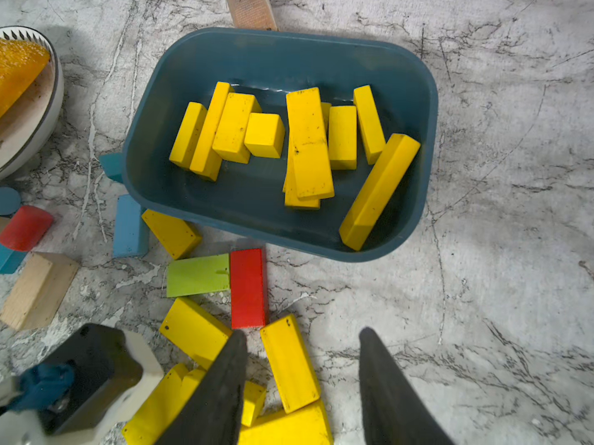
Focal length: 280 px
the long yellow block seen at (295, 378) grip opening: 32 mm
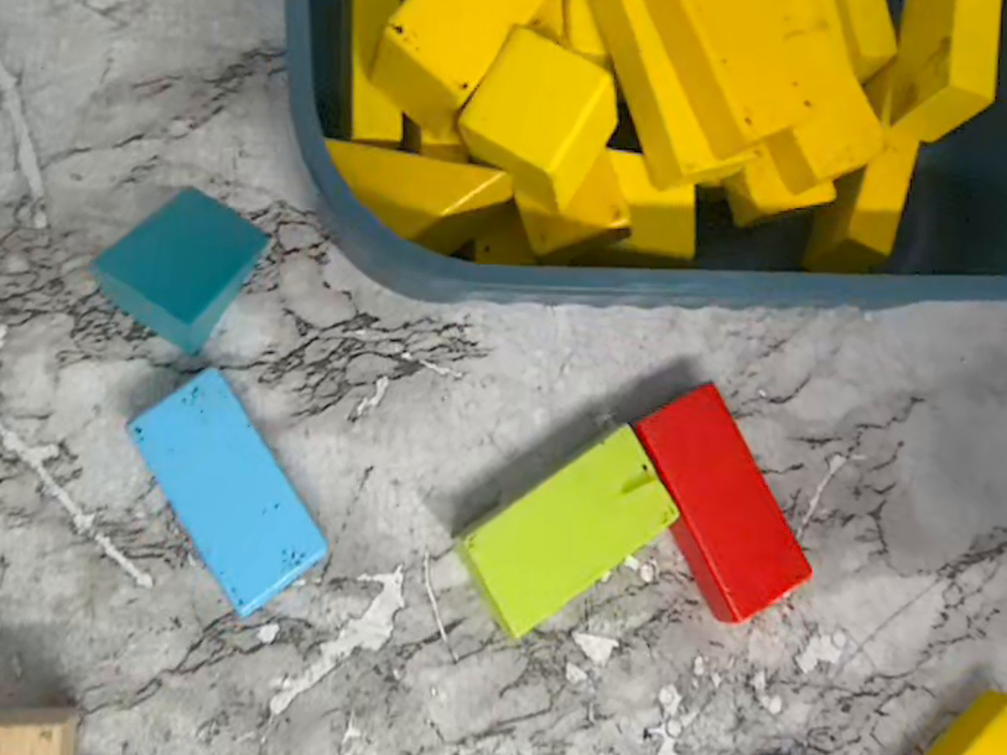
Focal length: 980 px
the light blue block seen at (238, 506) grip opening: 28 mm
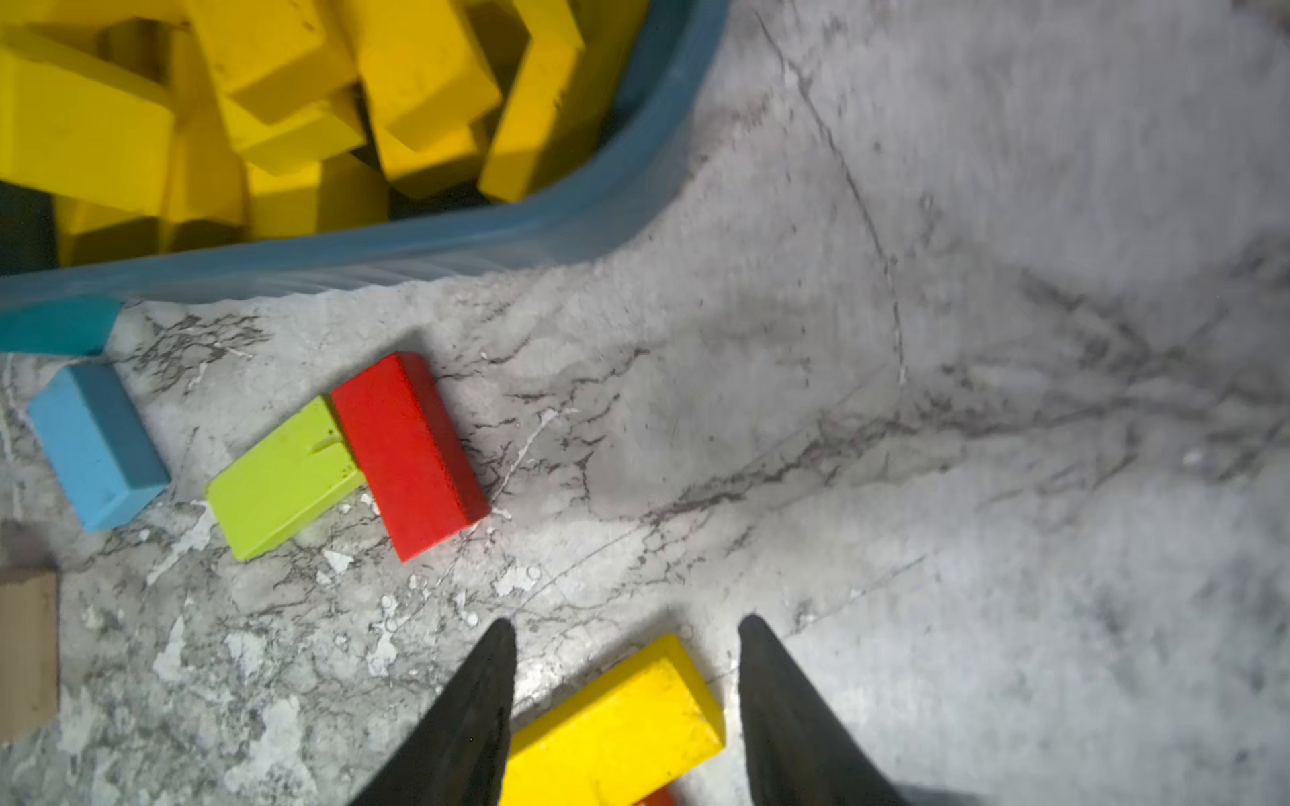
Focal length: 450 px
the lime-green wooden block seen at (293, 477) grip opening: 32 mm
